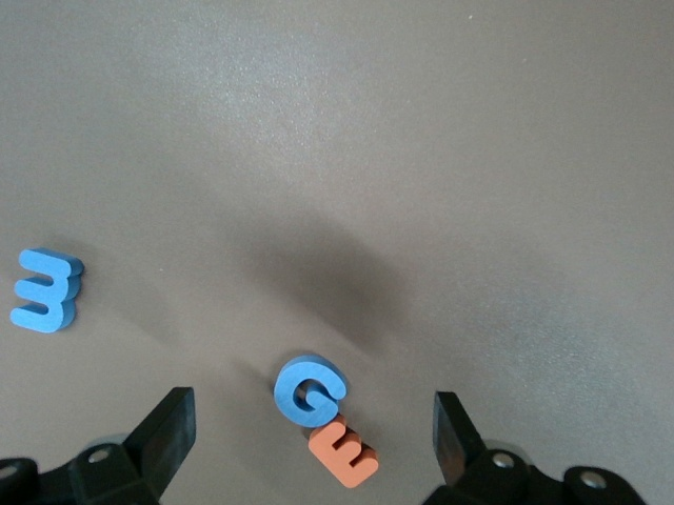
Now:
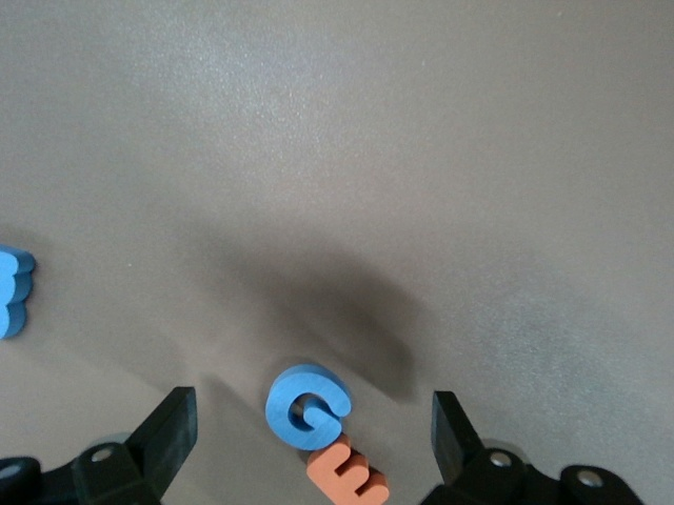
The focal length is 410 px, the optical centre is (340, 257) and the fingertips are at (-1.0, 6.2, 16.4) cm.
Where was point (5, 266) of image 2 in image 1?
[60, 270]
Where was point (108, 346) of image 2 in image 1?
[143, 337]
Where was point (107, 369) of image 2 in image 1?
[142, 357]
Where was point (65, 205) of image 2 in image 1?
[109, 218]
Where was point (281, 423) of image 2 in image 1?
[287, 404]
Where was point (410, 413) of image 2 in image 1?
[397, 397]
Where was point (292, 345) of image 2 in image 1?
[297, 338]
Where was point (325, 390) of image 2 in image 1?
[324, 377]
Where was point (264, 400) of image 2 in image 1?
[273, 384]
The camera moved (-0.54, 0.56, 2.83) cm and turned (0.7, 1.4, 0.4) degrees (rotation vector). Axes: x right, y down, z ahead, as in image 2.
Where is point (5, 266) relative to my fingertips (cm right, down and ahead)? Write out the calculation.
In image 1: (60, 270)
Lens distortion: small
Without the rotation = (60, 270) rotated by (-0.7, -1.4, -0.4) degrees = (45, 277)
Disparity in x = 45 - 5 = 40 px
Pixels from centre = 45 - 340 = -295 px
Depth = (focal length * move right - pixels from centre * move ahead) / disparity = (410 * (-0.54) - (-295) * 2.83) / 40 = (-221.4 - (-834.85)) / 40 = 613.45 / 40 = 15.3 cm
Right of the camera ~ -12.7 cm
Down from the camera ~ 0.4 cm
Offset = (right, down, depth) - fingertips = (-12.7, 0.4, 15.3) - (-1.0, 6.2, 16.4) = (-11.7, -5.8, -1.1) cm
Is that point where the fingertips would close? no
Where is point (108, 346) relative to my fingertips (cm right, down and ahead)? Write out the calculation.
In image 1: (143, 337)
Lens distortion: small
Without the rotation = (143, 337) rotated by (-0.7, -1.4, -0.4) degrees = (131, 345)
Disparity in x = 131 - 108 = 23 px
Pixels from centre = 131 - 340 = -209 px
Depth = (focal length * move right - pixels from centre * move ahead) / disparity = (410 * (-0.54) - (-209) * 2.83) / 23 = (-221.4 - (-591.47)) / 23 = 370.07 / 23 = 16.1 cm
Right of the camera = (x - centre x) * depth / focal length = (108 - 340) * 16.1 / 410 = -9.1 cm
Down from the camera = (y - centre y) * depth / focal length = (346 - 257) * 16.1 / 410 = 3.5 cm
Offset = (right, down, depth) - fingertips = (-9.1, 3.5, 16.1) - (-1.0, 6.2, 16.4) = (-8.1, -2.7, -0.3) cm
Is that point where the fingertips would close? no
